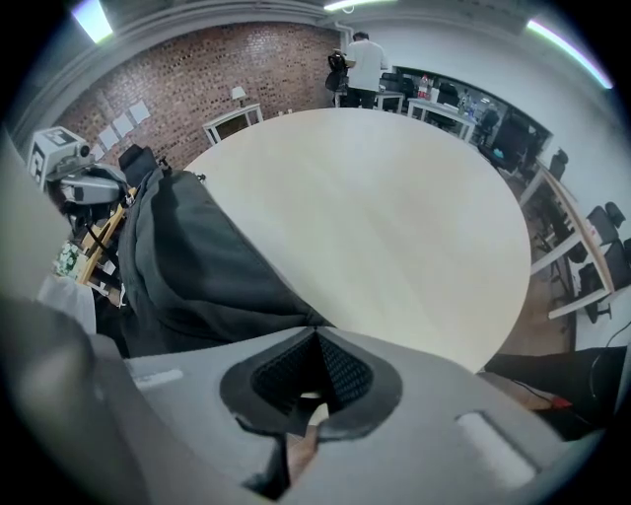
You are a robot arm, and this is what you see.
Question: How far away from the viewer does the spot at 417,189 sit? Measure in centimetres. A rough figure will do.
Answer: 19 cm

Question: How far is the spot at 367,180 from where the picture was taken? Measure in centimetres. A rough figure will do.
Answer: 21 cm

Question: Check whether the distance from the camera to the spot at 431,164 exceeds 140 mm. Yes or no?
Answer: yes

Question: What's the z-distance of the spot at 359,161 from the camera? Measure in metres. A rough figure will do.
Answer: 0.24 m

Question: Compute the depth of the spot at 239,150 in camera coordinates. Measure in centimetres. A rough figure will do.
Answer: 35 cm

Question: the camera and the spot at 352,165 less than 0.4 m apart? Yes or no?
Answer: yes

